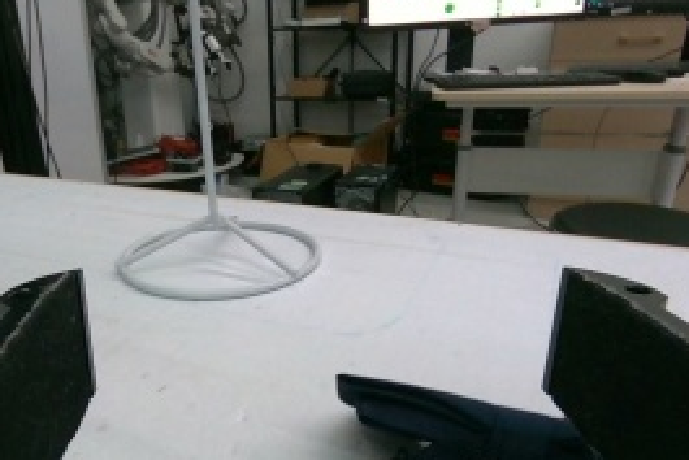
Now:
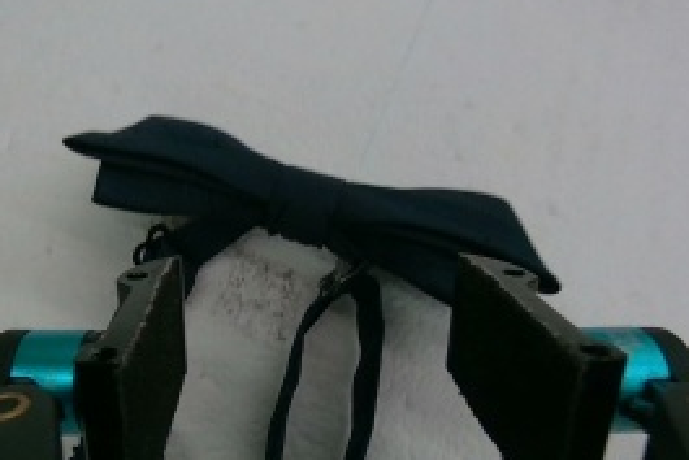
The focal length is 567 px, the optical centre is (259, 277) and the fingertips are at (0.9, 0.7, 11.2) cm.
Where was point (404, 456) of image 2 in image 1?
out of view
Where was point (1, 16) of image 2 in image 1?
[229, 346]
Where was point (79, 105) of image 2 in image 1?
[296, 395]
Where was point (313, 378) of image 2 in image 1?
out of view
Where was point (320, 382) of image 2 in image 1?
out of view
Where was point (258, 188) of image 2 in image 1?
[483, 417]
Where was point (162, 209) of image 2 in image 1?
[409, 431]
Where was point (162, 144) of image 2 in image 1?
[405, 382]
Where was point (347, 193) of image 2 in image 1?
[557, 423]
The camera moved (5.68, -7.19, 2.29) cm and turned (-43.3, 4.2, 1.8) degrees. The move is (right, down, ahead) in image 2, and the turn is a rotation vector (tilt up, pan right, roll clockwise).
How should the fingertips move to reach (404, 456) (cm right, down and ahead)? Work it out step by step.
In image 1: out of view, so can't triangulate
Depth ≈ 14.2 cm
Right of the camera = (x - centre x) × depth / focal length = (404 - 259) × 14.2 / 567 = 3.6 cm
Down from the camera = (y - centre y) × depth / focal length = (456 - 277) × 14.2 / 567 = 4.5 cm
Offset = (right, down, depth) - fingertips = (3.6, 4.5, 14.2) - (0.9, 0.7, 11.2) = (2.7, 3.8, 3.0) cm
Would closing now pinch that exact spot? no
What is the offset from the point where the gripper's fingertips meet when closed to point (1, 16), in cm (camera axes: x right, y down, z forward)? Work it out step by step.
In image 1: (229, 346)
Lens distortion: small
Without the rotation = (229, 346) rotated by (43.3, -4.2, -1.8) degrees = (167, -140)
Shift in x = 167 - 1 = 166 px
Pixels from centre = 167 - 259 = -92 px
Depth = (focal length × move right - pixels from centre × move ahead) / shift = (567 × 5.68 - (-92) × 2.29) / 166 = (3220.56 - (-210.68)) / 166 = 3431.24 / 166 = 20.7 cm
Right of the camera = (x - centre x) × depth / focal length = (1 - 259) × 20.7 / 567 = -9.4 cm
Down from the camera = (y - centre y) × depth / focal length = (16 - 277) × 20.7 / 567 = -9.5 cm
Offset = (right, down, depth) - fingertips = (-9.4, -9.5, 20.7) - (0.9, 0.7, 11.2) = (-10.3, -10.2, 9.5) cm
Would closing now pinch that exact spot? no
